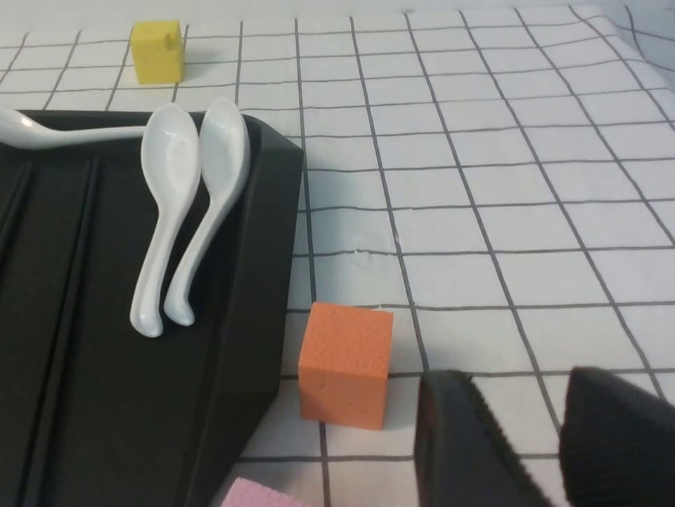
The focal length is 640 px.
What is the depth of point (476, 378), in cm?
29.0
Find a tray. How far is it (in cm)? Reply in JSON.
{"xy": [252, 282], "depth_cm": 30.3}
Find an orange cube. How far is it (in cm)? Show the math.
Pixel: (344, 362)
Opposite edges: (337, 424), (350, 306)
Apparent span = √((350 - 337)² + (424 - 306)²) = 119 px
Actual span ≈ 5.0 cm
Distance = focal length · actual span / apparent span = 640 · 5.0 / 119 = 26.9 cm
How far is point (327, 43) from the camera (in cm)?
56.9
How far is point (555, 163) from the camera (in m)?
0.41
